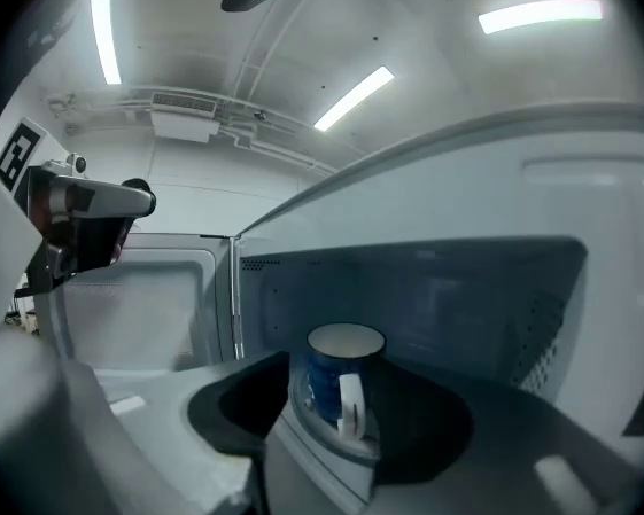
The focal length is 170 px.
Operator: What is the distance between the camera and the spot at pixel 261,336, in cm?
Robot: 26.3 centimeters
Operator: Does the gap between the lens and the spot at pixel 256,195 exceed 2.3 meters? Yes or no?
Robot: yes
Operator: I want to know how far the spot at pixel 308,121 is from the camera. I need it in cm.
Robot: 299.4 centimeters
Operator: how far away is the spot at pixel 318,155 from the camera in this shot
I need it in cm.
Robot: 359.3 centimeters
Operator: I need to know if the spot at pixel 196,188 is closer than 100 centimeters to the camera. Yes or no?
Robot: no
